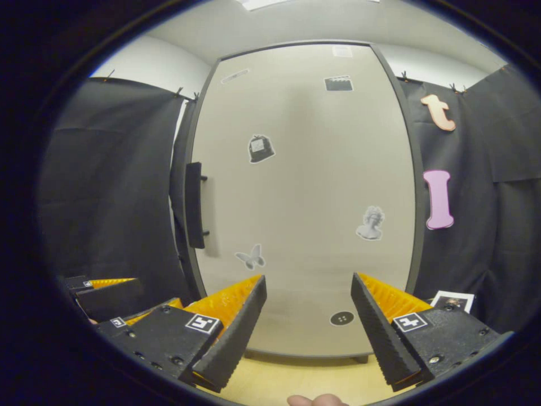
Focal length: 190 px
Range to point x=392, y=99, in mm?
Around 225 mm.
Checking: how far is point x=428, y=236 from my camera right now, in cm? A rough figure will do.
Around 61 cm.
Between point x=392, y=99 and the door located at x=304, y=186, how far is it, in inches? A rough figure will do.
Around 10 in.
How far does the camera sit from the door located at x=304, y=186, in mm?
Around 293 mm.
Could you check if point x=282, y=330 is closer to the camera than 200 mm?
No.
